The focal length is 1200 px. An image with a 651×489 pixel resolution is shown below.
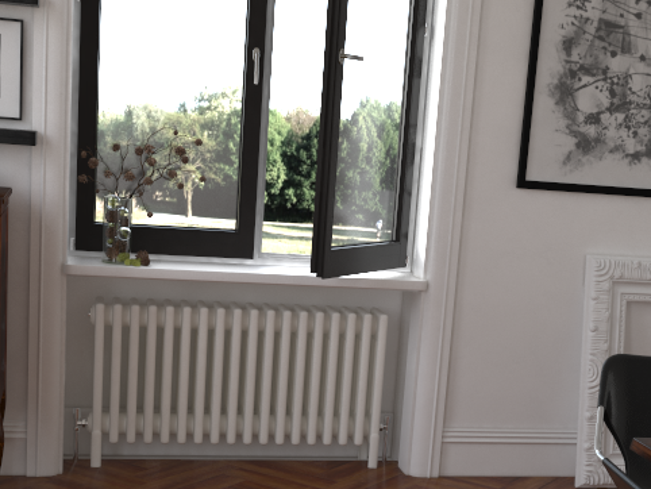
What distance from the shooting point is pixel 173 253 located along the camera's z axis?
210 inches

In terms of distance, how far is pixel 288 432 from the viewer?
5456 mm

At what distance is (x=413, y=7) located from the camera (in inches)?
211

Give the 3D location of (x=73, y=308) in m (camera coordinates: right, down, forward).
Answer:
(-1.12, 0.29, 5.41)

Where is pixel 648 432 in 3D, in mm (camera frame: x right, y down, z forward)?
(1086, 629, 3929)

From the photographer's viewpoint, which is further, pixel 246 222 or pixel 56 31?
pixel 246 222

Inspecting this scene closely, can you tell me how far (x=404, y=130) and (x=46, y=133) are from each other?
5.08 feet

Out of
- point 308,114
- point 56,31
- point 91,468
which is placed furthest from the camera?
point 308,114

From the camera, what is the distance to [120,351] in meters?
5.21

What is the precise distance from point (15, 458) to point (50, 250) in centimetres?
89

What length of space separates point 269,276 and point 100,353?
0.80 meters

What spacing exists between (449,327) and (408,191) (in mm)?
652

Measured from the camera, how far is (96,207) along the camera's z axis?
528 centimetres

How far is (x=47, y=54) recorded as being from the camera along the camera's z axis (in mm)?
4879

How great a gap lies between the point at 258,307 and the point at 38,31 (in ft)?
5.06

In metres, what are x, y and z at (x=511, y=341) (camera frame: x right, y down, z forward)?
(0.85, 0.44, 5.42)

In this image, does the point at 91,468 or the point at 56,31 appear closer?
the point at 56,31

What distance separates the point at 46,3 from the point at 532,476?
2.95 metres

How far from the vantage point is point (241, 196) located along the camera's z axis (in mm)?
5374

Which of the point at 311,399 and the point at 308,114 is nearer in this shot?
the point at 311,399

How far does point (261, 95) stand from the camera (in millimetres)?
5342

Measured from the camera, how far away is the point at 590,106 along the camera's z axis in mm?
5350

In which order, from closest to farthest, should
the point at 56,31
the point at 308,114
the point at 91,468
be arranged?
the point at 56,31
the point at 91,468
the point at 308,114
